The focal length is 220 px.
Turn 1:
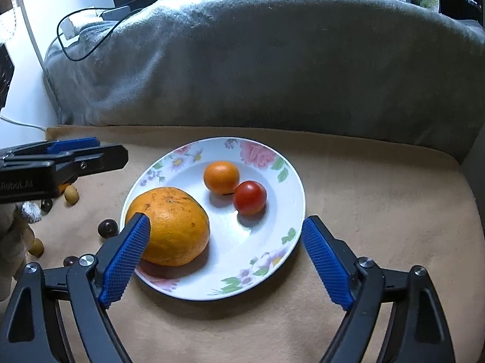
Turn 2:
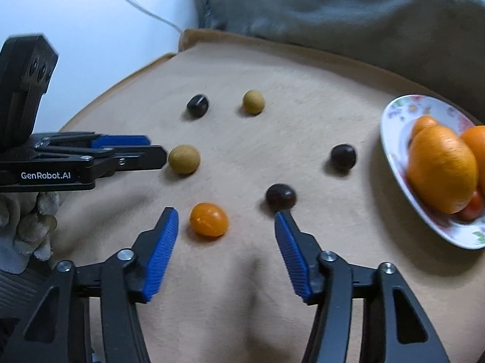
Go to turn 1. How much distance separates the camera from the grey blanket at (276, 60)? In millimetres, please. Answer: about 207 millimetres
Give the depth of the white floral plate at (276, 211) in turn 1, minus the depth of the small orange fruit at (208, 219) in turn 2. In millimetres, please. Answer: 45 millimetres
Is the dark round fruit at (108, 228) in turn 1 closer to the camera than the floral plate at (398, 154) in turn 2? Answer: no
